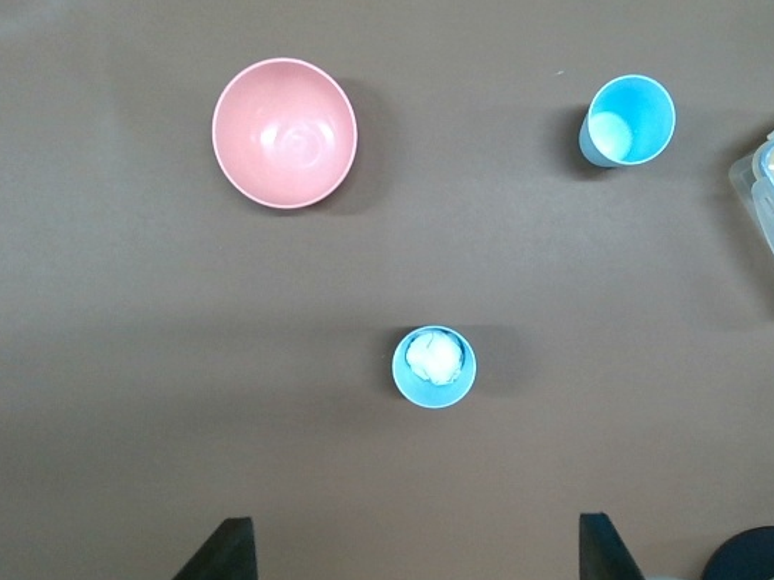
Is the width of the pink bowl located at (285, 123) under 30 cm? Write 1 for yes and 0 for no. 1
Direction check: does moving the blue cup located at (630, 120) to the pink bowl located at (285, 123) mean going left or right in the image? Left.
